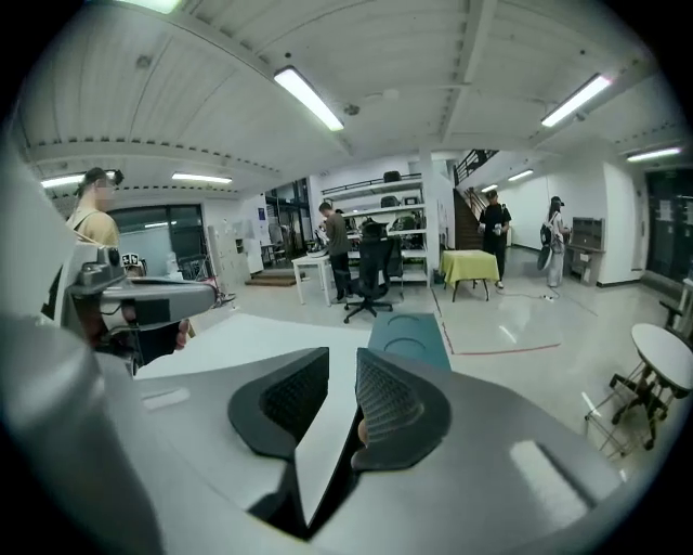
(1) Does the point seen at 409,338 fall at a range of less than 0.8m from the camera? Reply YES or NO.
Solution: YES
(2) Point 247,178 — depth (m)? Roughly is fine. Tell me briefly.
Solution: Along the camera's viewing axis, point 247,178 is 3.7m out.
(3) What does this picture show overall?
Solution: A wide fisheye view past a gripper's jaws shows a bright indoor workspace with several people, tables, shelves and office chairs.
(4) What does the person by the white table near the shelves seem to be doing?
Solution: They seem to be standing and working with something on the table.
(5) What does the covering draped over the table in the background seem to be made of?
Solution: It seems to be made of fabric.
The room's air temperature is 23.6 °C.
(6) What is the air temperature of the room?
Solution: 23.6 °C
